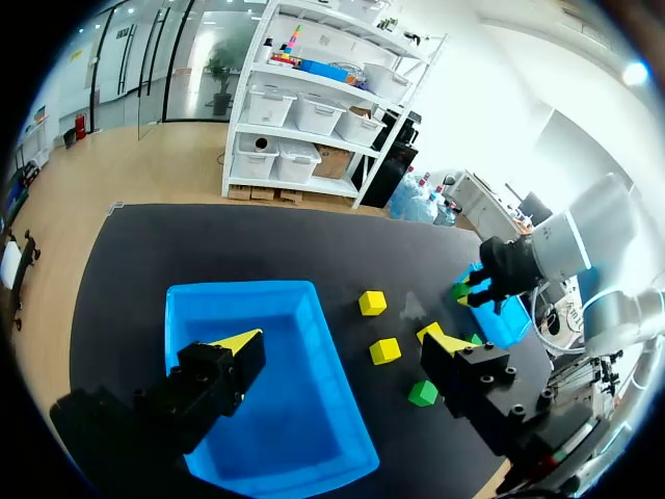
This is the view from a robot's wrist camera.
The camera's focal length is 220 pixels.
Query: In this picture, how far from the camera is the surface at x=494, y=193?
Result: 90.4 inches
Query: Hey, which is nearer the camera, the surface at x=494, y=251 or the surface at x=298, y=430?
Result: The surface at x=298, y=430
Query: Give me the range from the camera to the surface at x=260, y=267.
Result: 12.6 inches
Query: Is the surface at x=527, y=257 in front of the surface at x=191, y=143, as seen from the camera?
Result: Yes
